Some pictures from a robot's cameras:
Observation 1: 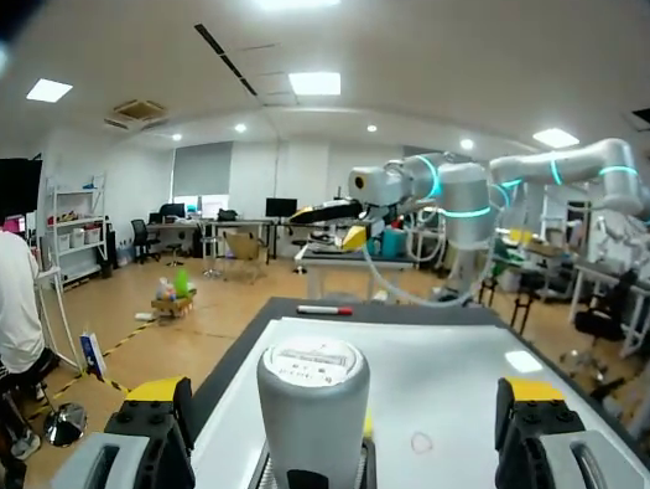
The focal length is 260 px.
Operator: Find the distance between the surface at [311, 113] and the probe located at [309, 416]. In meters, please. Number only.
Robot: 4.3
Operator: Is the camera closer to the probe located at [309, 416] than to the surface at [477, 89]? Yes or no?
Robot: yes
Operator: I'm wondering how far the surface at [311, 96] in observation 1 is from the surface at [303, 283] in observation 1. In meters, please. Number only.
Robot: 2.7
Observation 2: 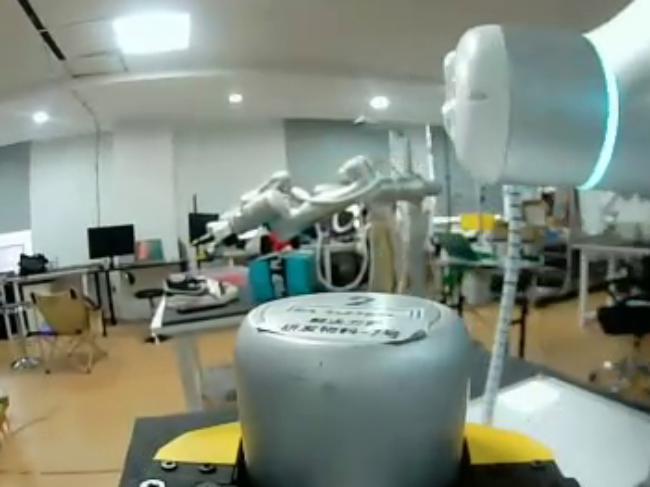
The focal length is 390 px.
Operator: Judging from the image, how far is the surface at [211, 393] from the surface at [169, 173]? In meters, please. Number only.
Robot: 3.5
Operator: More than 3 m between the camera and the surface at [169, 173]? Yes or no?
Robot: yes
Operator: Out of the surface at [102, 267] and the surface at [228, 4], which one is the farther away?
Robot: surface at [102, 267]
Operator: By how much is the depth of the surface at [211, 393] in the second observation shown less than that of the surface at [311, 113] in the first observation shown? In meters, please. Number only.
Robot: 1.9
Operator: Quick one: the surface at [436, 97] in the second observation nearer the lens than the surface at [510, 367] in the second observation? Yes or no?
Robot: no
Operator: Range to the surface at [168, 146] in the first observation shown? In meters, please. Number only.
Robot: 4.8
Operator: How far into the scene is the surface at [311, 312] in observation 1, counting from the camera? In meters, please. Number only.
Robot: 0.7
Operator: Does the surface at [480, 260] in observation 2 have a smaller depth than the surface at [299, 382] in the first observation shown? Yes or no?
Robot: no
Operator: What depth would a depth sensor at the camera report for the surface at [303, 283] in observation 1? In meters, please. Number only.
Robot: 3.7
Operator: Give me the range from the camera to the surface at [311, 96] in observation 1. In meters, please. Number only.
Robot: 3.2
